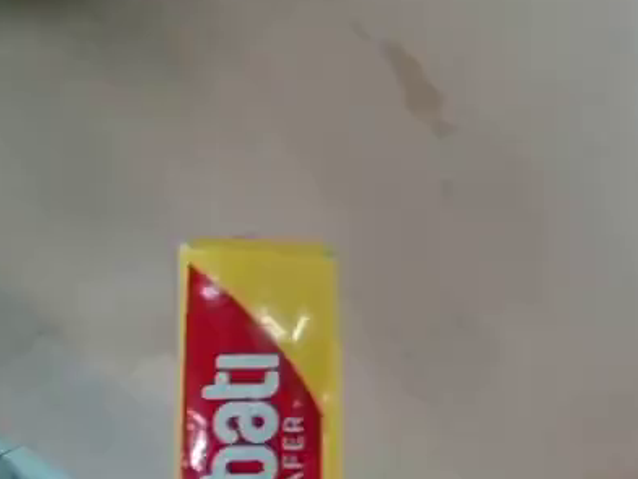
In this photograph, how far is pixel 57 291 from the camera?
2.148 ft

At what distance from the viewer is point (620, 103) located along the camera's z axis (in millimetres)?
441

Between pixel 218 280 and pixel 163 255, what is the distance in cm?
46.9

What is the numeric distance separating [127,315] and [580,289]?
445mm

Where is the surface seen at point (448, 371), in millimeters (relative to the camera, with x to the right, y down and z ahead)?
(134, 136, 634)

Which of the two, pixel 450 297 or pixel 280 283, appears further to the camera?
pixel 450 297

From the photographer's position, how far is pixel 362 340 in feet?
2.057

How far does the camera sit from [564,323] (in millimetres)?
571

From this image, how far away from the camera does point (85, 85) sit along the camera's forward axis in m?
0.508

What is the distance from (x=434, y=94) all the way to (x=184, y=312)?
0.355 meters

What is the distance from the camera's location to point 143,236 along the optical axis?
23.24 inches

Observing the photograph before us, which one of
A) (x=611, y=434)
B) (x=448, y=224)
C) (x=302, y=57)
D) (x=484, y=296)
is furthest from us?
(x=611, y=434)

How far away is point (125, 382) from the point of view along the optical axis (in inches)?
28.64

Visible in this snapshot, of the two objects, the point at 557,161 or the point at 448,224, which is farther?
the point at 448,224

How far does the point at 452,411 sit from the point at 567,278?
217mm

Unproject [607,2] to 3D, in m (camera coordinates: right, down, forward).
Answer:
(0.187, -0.153, 0.405)

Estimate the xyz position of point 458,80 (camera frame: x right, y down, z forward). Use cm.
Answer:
(10.0, -11.3, 45.3)

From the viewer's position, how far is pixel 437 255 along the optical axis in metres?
0.549

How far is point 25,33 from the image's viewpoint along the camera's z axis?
491mm

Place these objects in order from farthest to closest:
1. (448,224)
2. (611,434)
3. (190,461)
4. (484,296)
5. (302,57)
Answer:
(611,434) > (484,296) > (448,224) > (302,57) > (190,461)

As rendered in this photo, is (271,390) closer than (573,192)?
Yes

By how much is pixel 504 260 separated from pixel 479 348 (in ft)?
0.367

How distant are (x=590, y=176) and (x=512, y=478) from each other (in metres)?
0.425
